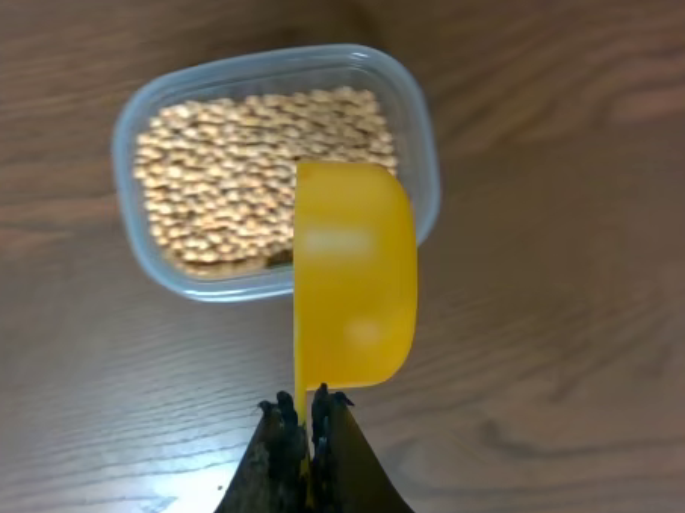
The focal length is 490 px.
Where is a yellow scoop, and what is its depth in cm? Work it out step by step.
Location: (353, 218)
Endpoints: (355, 164), (355, 386)
Apparent size = 386 - 164 = 222 px
True size ≈ 4.9 cm
Distance from the camera = focal length * true size / apparent size = 490 * 4.9 / 222 = 10.8 cm
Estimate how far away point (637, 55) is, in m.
0.33
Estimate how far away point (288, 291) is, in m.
0.25
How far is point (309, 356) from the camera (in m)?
0.10
